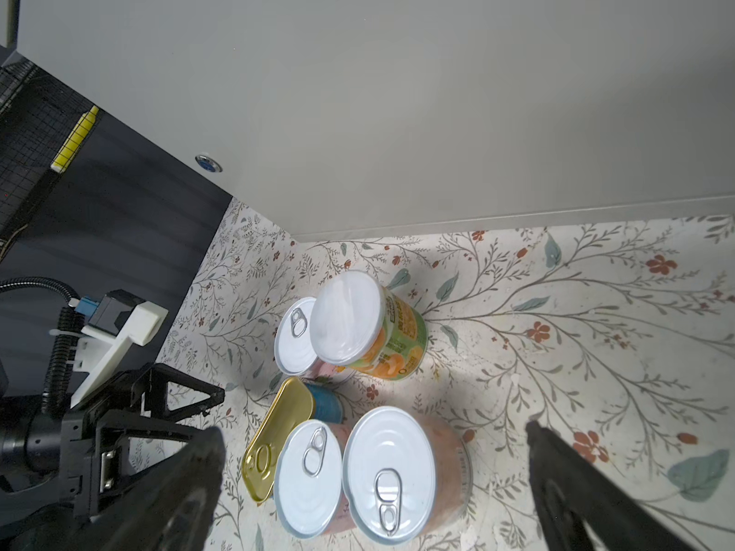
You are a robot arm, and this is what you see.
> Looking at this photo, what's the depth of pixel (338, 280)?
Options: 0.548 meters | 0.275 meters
0.275 meters
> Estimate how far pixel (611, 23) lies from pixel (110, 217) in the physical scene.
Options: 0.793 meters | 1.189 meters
0.793 meters
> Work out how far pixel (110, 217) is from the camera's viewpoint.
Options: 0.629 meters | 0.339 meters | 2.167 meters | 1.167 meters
0.629 meters
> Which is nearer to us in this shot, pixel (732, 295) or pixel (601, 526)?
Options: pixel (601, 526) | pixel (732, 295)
pixel (601, 526)
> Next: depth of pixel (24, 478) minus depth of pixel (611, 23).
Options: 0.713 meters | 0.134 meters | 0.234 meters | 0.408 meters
0.134 meters
